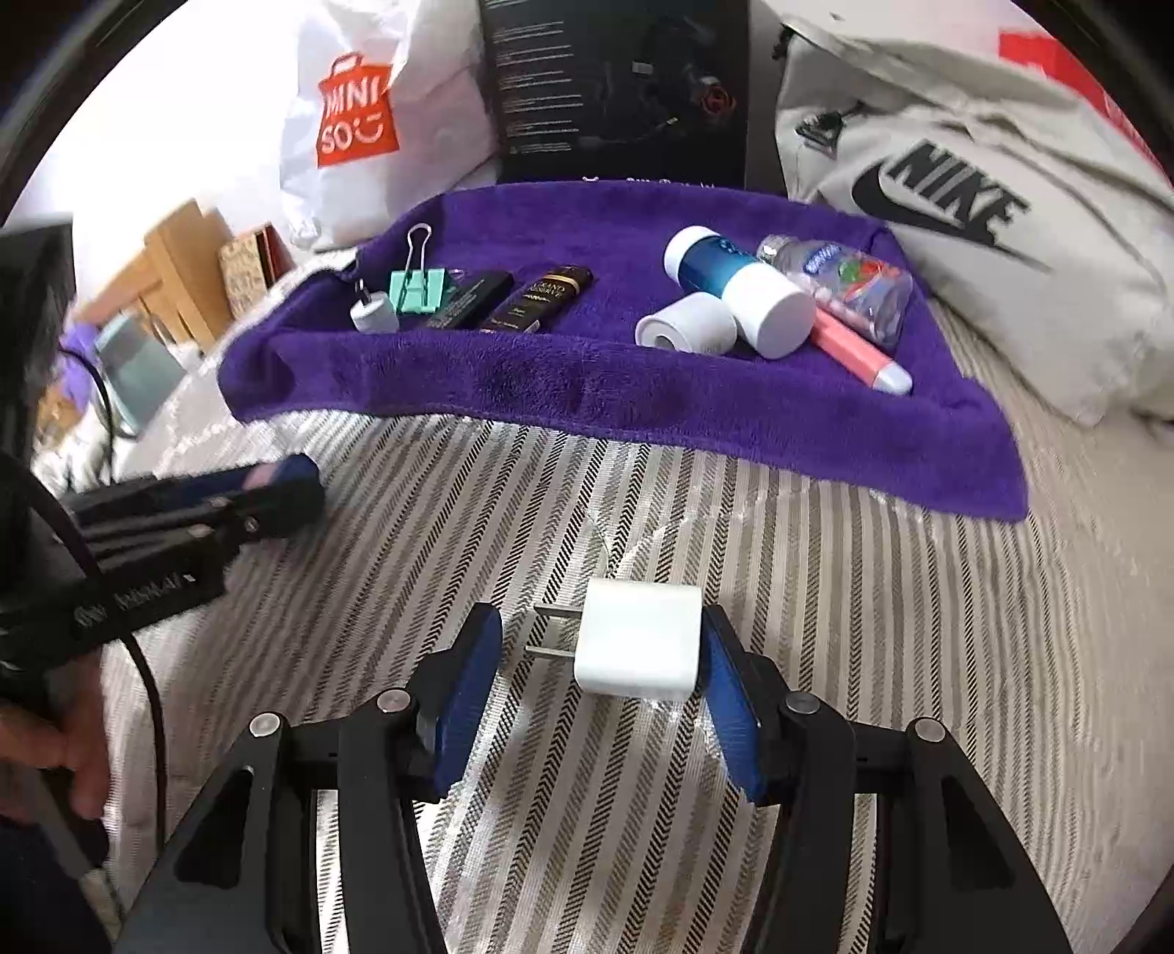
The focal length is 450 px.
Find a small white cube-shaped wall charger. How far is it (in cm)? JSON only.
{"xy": [637, 630], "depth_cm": 10.0}
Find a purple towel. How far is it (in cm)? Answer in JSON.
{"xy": [939, 448], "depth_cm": 11.9}
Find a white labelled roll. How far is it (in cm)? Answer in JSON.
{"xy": [698, 326], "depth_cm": 15.8}
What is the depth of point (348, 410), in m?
0.191
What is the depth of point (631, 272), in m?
0.233
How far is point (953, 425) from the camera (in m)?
0.113
